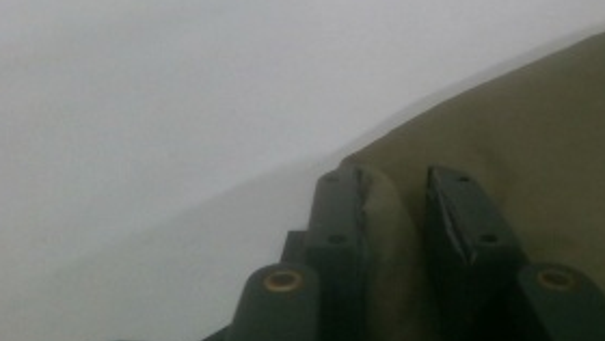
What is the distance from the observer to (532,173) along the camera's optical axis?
5.92 inches

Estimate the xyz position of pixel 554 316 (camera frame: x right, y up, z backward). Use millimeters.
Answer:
(34, -20, -60)

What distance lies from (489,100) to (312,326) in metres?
0.134

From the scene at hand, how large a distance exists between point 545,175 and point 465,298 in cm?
9.5

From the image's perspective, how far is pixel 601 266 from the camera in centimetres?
12.8

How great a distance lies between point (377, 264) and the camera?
92 mm

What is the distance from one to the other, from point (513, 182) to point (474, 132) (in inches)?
0.90

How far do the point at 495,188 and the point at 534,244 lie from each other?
0.071ft

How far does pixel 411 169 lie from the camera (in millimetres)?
142

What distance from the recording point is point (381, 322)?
0.287 feet

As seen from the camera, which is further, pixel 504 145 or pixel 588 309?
pixel 504 145

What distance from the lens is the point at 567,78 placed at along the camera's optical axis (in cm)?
17.5

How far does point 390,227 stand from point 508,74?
0.362 feet

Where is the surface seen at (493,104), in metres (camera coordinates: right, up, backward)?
(0.070, 0.024, -0.167)

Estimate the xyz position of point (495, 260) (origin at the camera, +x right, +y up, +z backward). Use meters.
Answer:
(0.031, -0.014, -0.071)

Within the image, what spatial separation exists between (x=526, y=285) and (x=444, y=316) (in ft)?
0.079

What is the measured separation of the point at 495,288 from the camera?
0.073 meters

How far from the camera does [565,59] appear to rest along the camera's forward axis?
0.592 ft

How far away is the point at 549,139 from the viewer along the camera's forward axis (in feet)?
0.524
